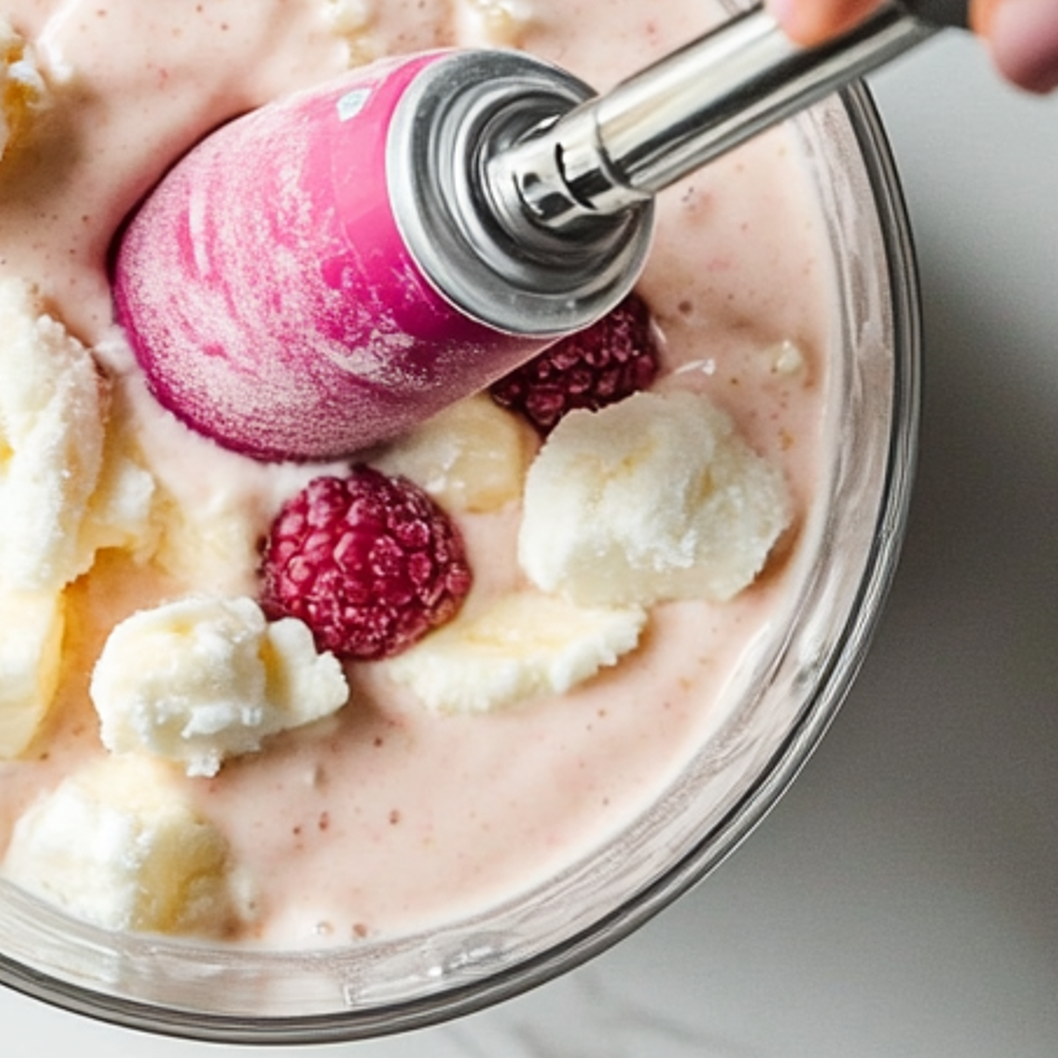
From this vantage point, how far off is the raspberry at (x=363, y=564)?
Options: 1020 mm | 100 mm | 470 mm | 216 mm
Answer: 470 mm
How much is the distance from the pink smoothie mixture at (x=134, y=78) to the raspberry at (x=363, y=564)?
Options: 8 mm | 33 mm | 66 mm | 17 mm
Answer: 66 mm
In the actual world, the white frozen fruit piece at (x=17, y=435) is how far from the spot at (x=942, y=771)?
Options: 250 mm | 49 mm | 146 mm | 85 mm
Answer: 146 mm
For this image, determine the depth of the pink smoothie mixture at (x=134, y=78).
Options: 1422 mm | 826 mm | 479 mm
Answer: 479 mm
